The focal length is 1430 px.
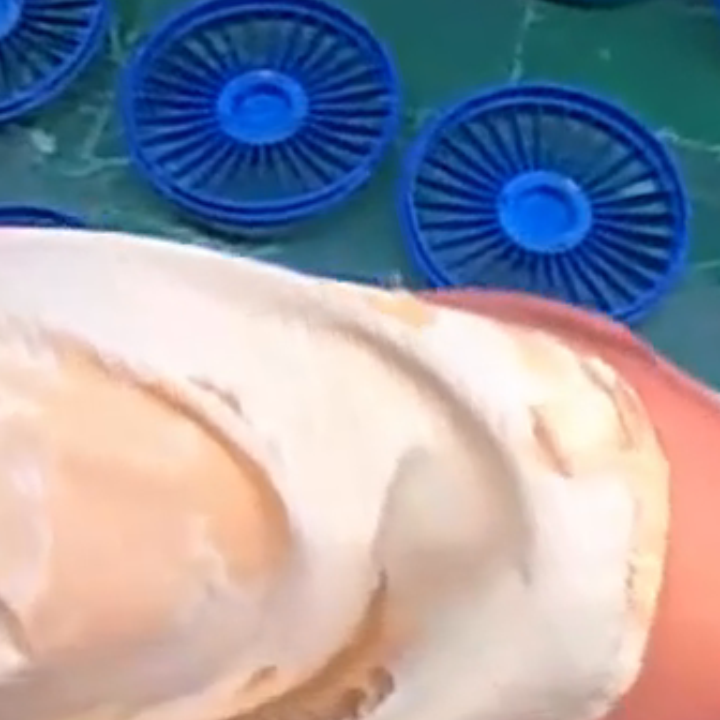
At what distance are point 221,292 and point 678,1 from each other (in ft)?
0.980

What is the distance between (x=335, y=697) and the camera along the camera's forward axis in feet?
0.821

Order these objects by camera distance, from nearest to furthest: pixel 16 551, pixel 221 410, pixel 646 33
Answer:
pixel 16 551, pixel 221 410, pixel 646 33

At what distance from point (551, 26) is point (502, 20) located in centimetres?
1.6

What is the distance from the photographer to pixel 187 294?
226mm

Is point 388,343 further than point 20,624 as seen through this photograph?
Yes

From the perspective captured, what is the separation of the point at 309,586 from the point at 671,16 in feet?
1.043

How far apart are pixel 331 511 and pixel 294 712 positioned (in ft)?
0.179

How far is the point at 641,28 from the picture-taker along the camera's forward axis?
1.572 feet

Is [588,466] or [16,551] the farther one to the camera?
[588,466]

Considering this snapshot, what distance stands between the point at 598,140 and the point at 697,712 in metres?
0.263

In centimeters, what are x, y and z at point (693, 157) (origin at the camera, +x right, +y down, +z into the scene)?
(10.5, -6.4, 46.1)

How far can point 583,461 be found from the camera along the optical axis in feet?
0.743

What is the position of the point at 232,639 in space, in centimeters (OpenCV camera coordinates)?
(-2.0, 4.4, 22.3)

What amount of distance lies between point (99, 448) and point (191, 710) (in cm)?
4.9

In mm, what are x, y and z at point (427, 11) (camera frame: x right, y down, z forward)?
(22, -116, 482)

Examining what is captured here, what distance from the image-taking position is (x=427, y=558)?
0.236 metres

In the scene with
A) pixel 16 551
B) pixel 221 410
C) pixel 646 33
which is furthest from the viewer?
pixel 646 33

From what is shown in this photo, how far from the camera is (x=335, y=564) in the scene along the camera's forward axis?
21.9cm

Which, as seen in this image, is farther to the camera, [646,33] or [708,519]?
[646,33]

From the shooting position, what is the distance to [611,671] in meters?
0.227

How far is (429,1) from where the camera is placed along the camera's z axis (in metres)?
0.484

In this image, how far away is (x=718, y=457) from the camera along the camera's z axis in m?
0.240
